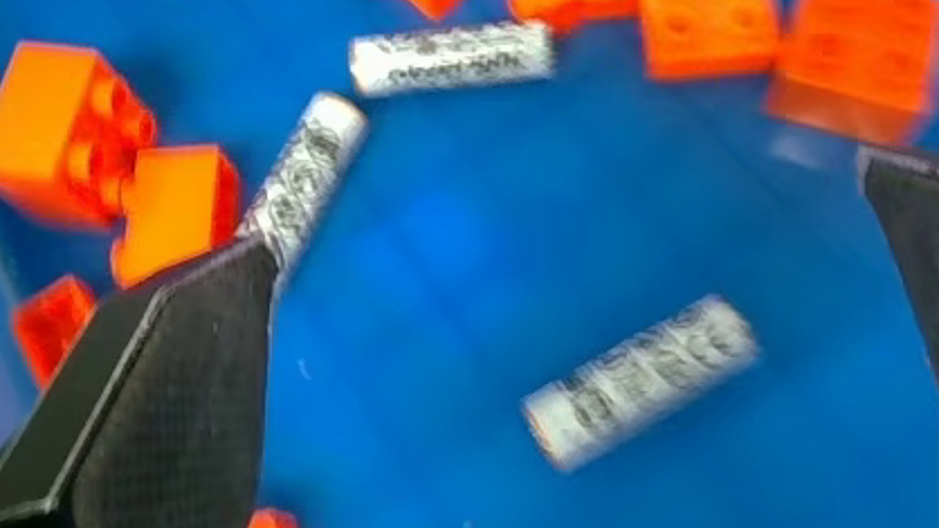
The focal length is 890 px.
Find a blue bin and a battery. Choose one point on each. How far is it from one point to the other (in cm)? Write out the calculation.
Blue bin: pixel (515, 228), depth ≈ 20.1 cm
Battery: pixel (670, 362), depth ≈ 18.5 cm
Offset across the image ≈ 4.2 cm
Depth offset = 20.1 - 18.5 = 1.6 cm
Distance = sqrt(offset across the image^2 + depth offset^2) = sqrt(4.2^2 + 1.6^2) = 4.5 cm
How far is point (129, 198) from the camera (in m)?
0.197
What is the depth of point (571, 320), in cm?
19.2
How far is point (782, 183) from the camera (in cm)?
20.4
